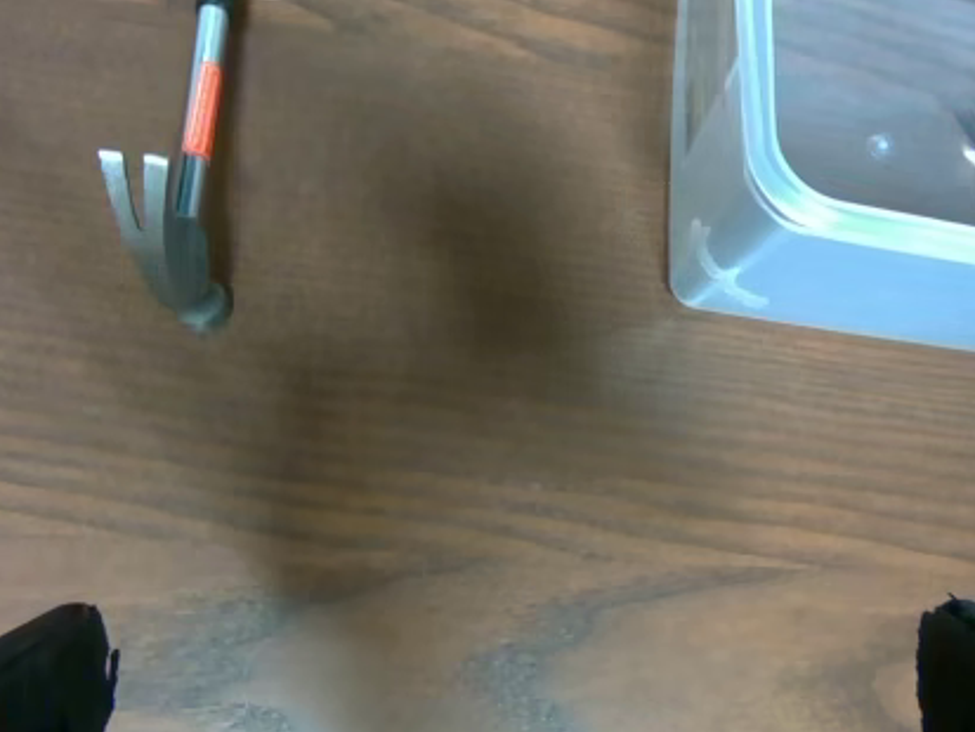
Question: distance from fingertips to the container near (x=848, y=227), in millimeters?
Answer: Roughly 128 mm

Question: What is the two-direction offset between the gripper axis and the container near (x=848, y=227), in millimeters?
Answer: 72 mm right / 24 mm up

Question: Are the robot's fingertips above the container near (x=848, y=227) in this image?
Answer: No

